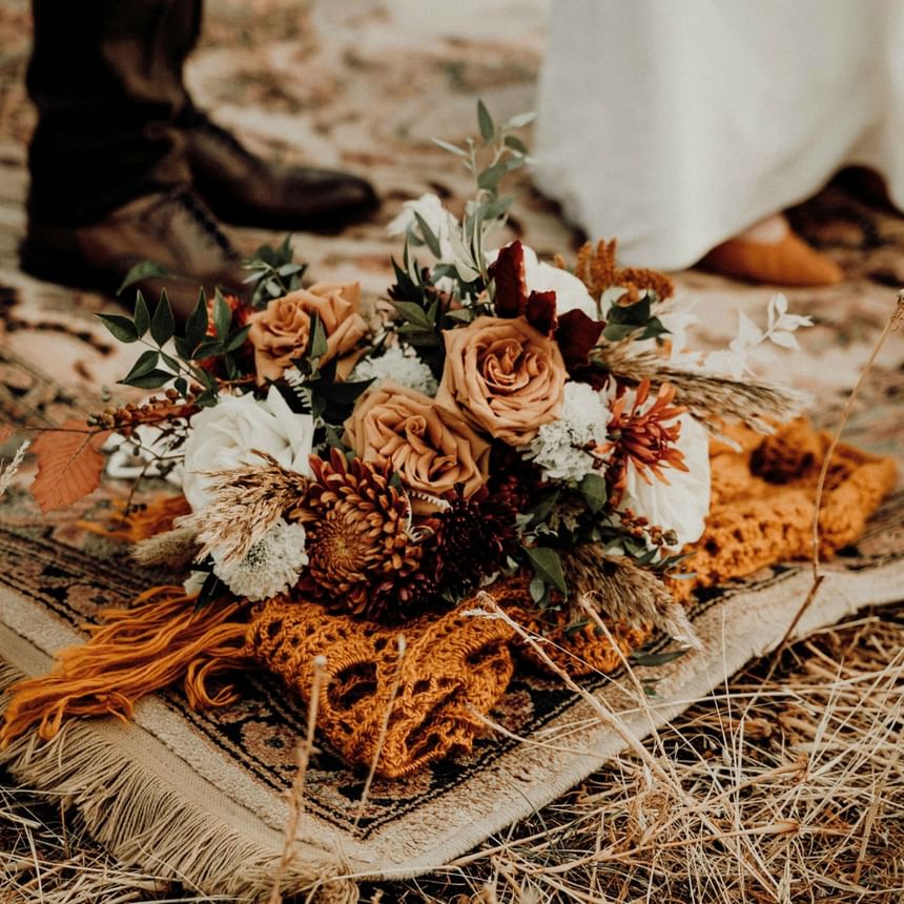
**The brown leather boot located at [136, 243]: how wide?**
0.10 meters

**Which is closer to the camera if you compare the tan leather flat shoe located at [774, 262] and the dried pampas plume located at [707, 389]?**
the dried pampas plume

**The rust chrysanthemum located at [358, 538]: how long?**
0.11 meters

**i need the depth for the brown leather boot located at [136, 243]**
1.45 meters

